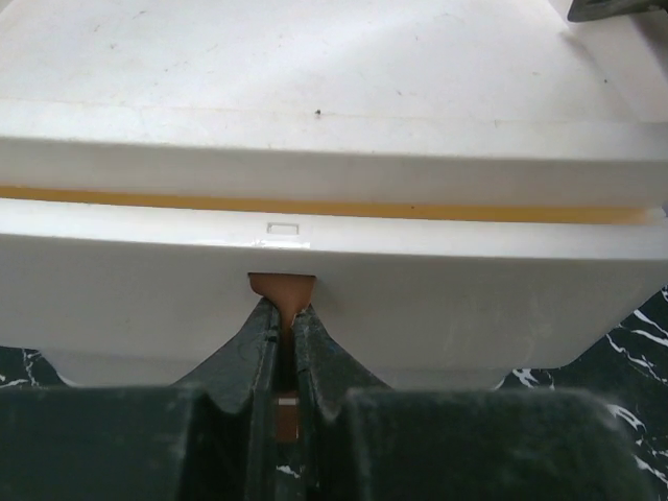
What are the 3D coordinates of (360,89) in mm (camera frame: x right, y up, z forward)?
(10, 63, 179)

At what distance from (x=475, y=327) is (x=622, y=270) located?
0.045 meters

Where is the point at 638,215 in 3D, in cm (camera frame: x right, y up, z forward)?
(9.2, 1.1, 14.4)

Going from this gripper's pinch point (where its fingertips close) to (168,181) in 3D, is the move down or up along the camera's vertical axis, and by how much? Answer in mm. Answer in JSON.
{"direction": "up", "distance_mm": 38}

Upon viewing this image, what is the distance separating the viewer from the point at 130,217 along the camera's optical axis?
4.78 inches

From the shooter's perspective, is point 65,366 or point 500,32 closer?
point 65,366

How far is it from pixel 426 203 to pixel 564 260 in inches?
1.60

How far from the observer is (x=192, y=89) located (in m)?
0.177

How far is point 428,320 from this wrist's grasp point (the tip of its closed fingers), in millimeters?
46

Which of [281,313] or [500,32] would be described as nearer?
[281,313]

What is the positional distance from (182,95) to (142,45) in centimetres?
3.8

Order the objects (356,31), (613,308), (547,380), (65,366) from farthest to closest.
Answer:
(547,380) > (356,31) > (65,366) > (613,308)

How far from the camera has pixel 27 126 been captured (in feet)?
0.372

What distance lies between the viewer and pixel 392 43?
0.197 m

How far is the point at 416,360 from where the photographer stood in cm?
17.0

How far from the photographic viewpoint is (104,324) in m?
0.149

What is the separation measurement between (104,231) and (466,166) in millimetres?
99

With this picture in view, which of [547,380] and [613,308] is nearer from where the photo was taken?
[613,308]

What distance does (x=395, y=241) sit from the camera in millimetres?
125

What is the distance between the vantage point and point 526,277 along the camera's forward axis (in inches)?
5.30

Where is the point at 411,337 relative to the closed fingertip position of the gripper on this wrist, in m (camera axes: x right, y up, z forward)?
(0.042, -0.011, 0.010)

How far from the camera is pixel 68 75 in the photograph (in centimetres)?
17.5

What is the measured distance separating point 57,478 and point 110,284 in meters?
0.117

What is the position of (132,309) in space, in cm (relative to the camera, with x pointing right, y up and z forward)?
(-6.6, -1.9, 14.3)

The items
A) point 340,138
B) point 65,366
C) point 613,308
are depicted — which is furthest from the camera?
point 65,366

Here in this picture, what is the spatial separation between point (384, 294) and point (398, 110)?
7.5 cm

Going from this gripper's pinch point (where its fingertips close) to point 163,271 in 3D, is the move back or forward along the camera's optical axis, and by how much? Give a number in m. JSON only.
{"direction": "back", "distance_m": 0.020}
